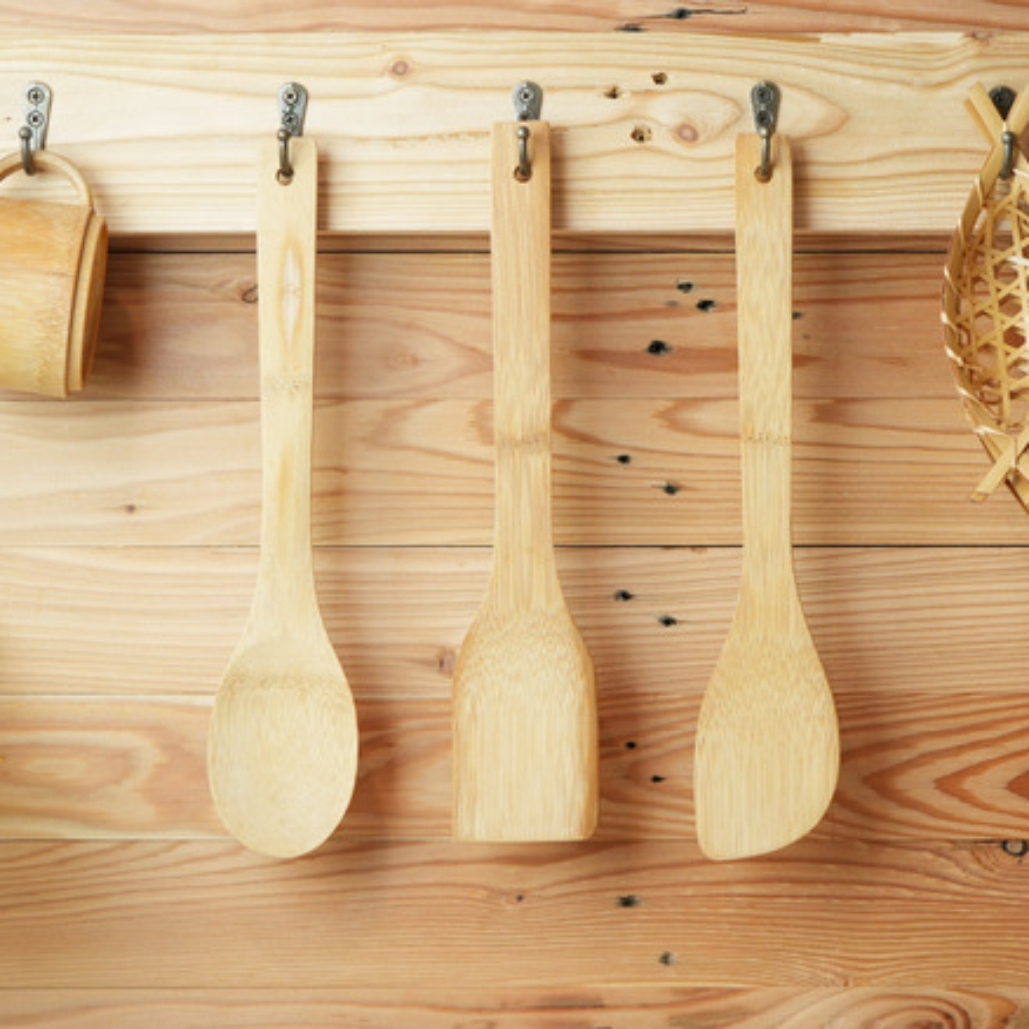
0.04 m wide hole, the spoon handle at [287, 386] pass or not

yes

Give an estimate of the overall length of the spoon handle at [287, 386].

about 0.206 m

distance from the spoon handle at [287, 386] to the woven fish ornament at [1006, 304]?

about 0.305 m

